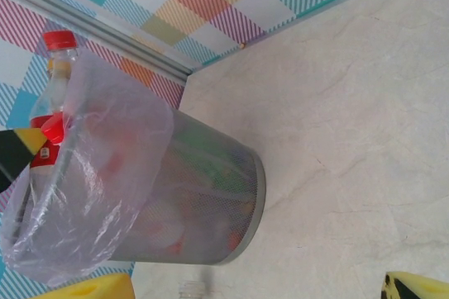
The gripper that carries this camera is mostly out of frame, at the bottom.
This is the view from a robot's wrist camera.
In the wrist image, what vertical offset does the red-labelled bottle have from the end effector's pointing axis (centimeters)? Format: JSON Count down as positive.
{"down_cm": -3.9}
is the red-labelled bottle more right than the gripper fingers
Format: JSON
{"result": false}
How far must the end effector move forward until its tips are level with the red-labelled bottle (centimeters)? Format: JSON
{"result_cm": 29.5}
